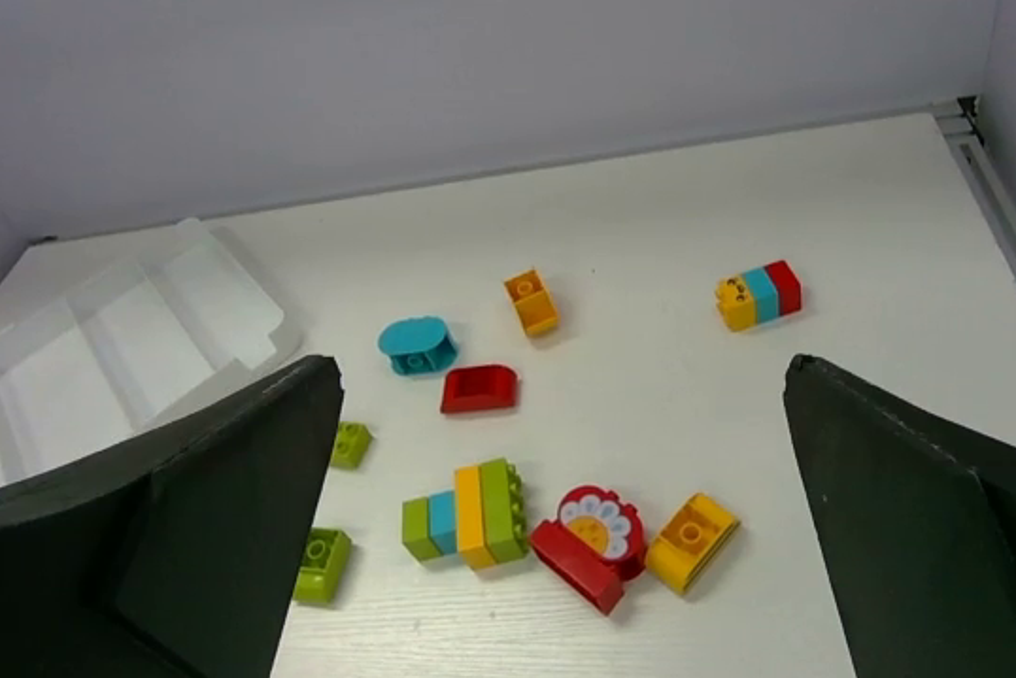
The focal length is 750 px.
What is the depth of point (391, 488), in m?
0.57
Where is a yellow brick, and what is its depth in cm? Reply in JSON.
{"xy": [471, 516], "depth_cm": 50.7}
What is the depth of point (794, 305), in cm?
59.4
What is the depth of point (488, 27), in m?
0.72
